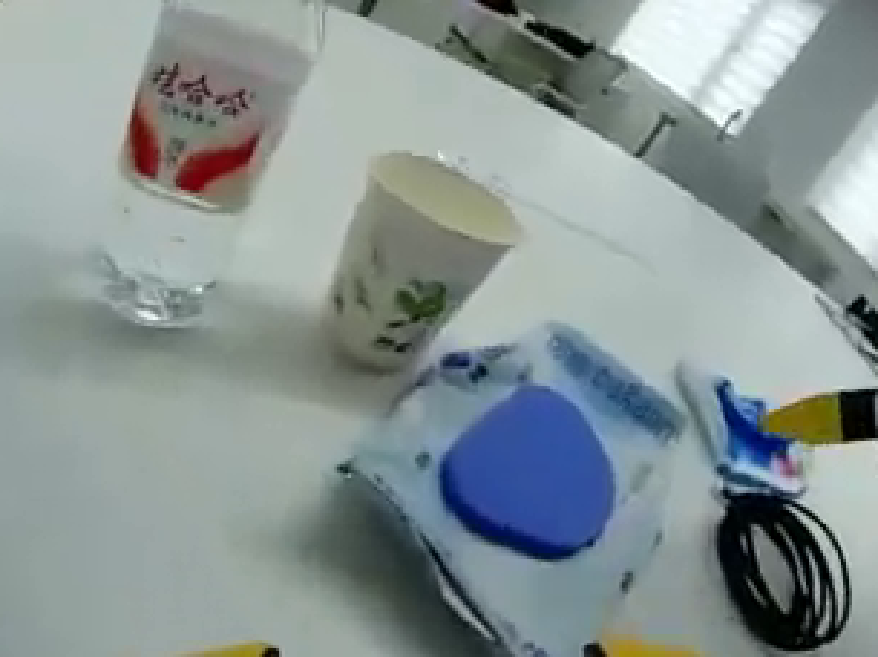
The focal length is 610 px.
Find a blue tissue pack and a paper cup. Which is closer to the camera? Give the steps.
Blue tissue pack: at (516, 459), depth ≈ 26.4 cm
Paper cup: at (427, 234), depth ≈ 22.4 cm
Compare the depths: 22.4 < 26.4
Closer: paper cup
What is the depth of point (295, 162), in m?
0.388
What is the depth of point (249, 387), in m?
0.231
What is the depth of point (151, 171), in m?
0.177
